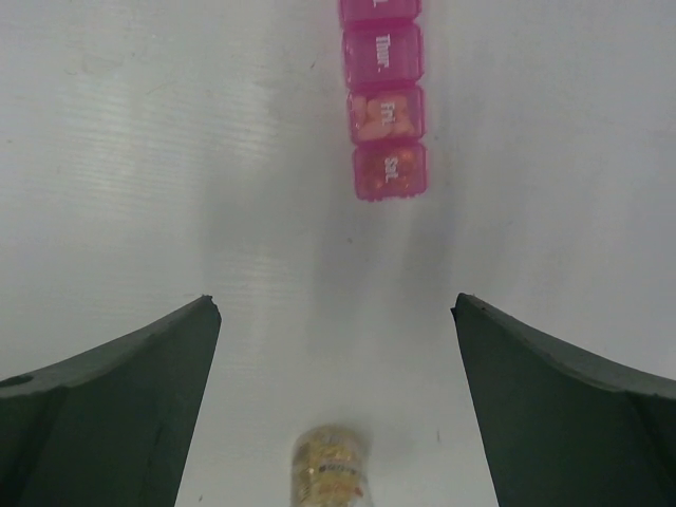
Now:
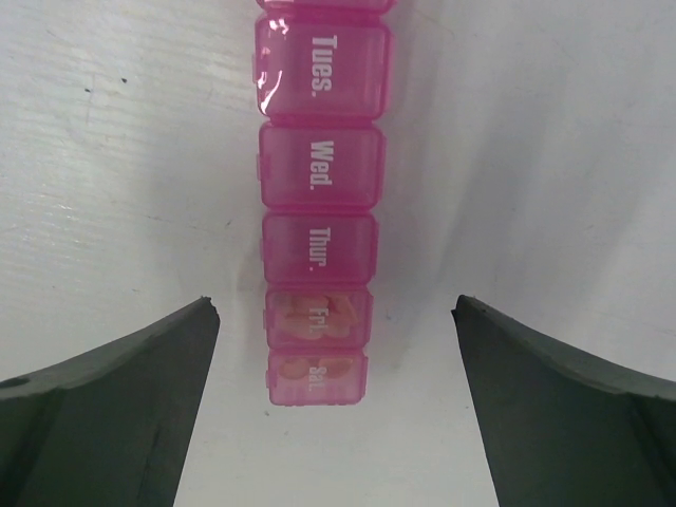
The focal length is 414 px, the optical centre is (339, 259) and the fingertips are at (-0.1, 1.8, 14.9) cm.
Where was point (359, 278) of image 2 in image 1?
[414, 75]
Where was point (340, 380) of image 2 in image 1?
[409, 172]
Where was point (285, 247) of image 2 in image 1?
[359, 55]
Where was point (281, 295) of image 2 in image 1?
[359, 100]
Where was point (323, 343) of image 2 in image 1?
[393, 138]
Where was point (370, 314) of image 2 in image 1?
[424, 108]
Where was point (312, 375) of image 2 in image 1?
[387, 166]
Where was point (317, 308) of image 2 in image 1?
[386, 103]
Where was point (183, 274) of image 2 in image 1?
[282, 112]
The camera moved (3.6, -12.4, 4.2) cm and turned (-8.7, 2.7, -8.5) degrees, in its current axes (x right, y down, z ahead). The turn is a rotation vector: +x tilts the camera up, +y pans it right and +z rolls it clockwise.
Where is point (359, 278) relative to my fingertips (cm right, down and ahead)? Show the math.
Same point in image 1: (414, 75)
Lens distortion: small
Without the rotation = (414, 75) rotated by (8.7, -2.7, 8.5) degrees = (432, 9)
Disparity in y = 9 - 278 = -269 px
Pixels from centre = 9 - 259 = -250 px
Depth = (focal length * move down - pixels from centre * move ahead) / disparity = (414 * (-12.4) - (-250) * 4.2) / (-269) = (-5133.6 - (-1050)) / (-269) = -4083.6 / (-269) = 15.2 cm
Right of the camera = (x - centre x) * depth / focal length = (359 - 339) * 15.2 / 414 = 0.7 cm
Down from the camera = (y - centre y) * depth / focal length = (278 - 259) * 15.2 / 414 = 0.7 cm
From the fingertips = (right, down, depth) - fingertips = (0.7, 0.7, 15.2) - (-0.1, 1.8, 14.9) = (0.8, -1.1, 0.3) cm
Would the fingertips close on that exact spot? maybe
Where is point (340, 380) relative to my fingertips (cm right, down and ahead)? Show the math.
Same point in image 1: (409, 172)
Lens distortion: small
Without the rotation = (409, 172) rotated by (8.7, -2.7, 8.5) degrees = (409, 115)
Disparity in y = 115 - 380 = -265 px
Pixels from centre = 115 - 259 = -144 px
Depth = (focal length * move down - pixels from centre * move ahead) / disparity = (414 * (-12.4) - (-144) * 4.2) / (-265) = (-5133.6 - (-604.8)) / (-265) = -4528.8 / (-265) = 17.1 cm
Right of the camera = (x - centre x) * depth / focal length = (340 - 339) * 17.1 / 414 = 0.0 cm
Down from the camera = (y - centre y) * depth / focal length = (380 - 259) * 17.1 / 414 = 5.0 cm
From the fingertips = (right, down, depth) - fingertips = (0.0, 5.0, 17.1) - (-0.1, 1.8, 14.9) = (0.1, 3.2, 2.2) cm
Would the fingertips close on that exact spot? no
